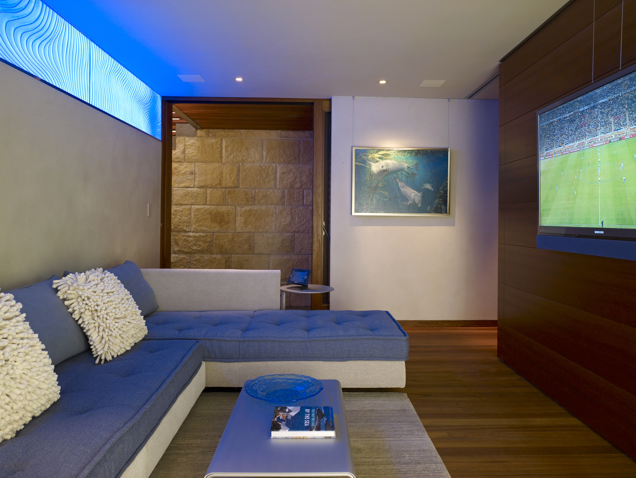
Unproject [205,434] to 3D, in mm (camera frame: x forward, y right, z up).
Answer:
(2100, -602, -1046)

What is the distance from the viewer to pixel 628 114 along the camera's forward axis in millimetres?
1845

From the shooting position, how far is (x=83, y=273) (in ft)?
7.49

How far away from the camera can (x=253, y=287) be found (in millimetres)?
3312

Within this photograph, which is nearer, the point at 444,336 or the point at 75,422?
the point at 75,422

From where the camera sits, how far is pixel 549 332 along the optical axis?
2.67 meters

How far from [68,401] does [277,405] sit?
820mm

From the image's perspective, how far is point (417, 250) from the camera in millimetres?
4543

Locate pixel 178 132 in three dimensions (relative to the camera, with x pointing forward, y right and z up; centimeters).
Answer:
(570, -202, 154)

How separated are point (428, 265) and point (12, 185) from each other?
386 centimetres

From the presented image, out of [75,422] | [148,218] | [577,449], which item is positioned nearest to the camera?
[75,422]

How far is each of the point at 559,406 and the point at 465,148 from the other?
2943 mm

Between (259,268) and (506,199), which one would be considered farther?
(259,268)

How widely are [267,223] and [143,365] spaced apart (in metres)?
3.93

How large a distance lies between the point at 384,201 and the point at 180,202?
3.07 meters

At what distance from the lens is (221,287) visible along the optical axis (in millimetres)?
3295

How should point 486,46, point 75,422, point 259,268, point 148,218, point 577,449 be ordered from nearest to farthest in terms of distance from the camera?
1. point 75,422
2. point 577,449
3. point 486,46
4. point 148,218
5. point 259,268

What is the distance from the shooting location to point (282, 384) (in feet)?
6.07

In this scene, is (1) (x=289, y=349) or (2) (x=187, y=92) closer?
(1) (x=289, y=349)

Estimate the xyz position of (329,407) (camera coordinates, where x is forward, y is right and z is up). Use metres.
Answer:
(1.59, 0.04, -0.69)

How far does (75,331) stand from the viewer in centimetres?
203

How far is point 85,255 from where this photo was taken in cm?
295

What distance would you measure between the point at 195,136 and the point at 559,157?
475 centimetres
